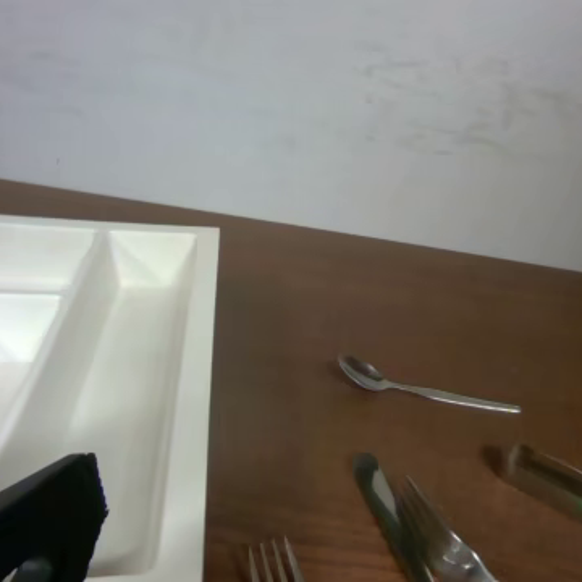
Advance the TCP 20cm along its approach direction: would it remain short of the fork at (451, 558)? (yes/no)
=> no
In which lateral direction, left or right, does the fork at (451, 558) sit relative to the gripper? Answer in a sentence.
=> With respect to the fingers, the fork at (451, 558) is located on the right.
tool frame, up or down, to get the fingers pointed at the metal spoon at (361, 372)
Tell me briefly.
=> It's down in the gripper's frame.
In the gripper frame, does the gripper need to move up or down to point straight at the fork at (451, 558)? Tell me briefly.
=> Shift down.
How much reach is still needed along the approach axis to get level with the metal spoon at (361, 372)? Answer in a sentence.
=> Counting only the direction the gripper points, the metal spoon at (361, 372) is ahead of the jaw tips by 26.1cm.
